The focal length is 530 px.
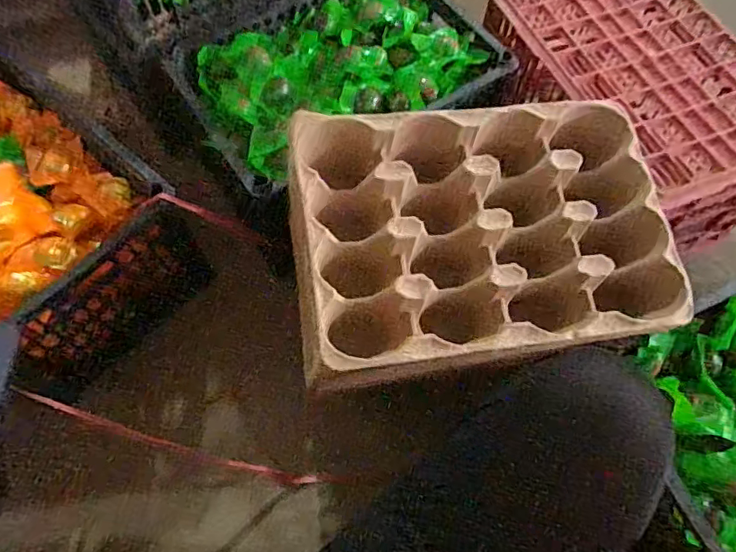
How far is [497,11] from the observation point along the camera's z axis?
86.8cm

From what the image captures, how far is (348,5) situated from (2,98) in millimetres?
549

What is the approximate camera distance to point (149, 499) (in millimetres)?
730

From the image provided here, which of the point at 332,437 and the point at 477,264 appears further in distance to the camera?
the point at 332,437

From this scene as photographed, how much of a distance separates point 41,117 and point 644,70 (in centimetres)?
89.8

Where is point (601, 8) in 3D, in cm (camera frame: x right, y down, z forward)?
(36.0, -41.2, 83.0)

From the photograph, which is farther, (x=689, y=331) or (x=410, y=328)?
(x=689, y=331)

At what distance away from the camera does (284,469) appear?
75.0 centimetres

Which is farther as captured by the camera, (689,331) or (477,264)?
(689,331)

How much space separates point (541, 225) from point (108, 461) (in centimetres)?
64.5

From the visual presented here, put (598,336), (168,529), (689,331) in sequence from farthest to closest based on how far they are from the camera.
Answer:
(168,529)
(689,331)
(598,336)

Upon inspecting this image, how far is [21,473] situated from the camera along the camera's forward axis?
26.64 inches

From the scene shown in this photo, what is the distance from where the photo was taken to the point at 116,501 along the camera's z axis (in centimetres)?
71.9

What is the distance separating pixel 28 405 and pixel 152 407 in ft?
0.503

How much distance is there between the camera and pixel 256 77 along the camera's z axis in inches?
30.06

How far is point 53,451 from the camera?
27.50 inches

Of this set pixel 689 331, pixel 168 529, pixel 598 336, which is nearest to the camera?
pixel 598 336

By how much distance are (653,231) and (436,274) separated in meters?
0.241

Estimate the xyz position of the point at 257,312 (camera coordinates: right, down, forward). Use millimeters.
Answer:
(-166, 55, 795)

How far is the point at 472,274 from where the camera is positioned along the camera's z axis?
592 mm

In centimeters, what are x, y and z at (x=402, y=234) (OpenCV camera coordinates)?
(3.5, -4.2, 54.0)

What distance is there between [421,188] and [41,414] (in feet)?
1.888

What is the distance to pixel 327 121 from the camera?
564mm
